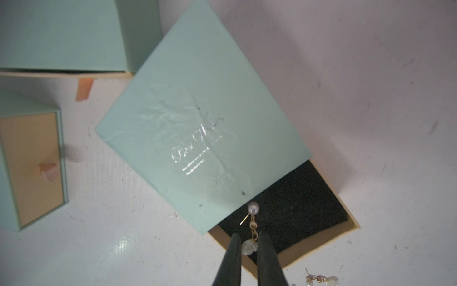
Operator: How much space is there between your fingertips and the pearl earring at x=248, y=246 in inches? Answer in a sentence.
Robot: The pearl earring at x=248, y=246 lies roughly 1.3 inches from the fingertips.
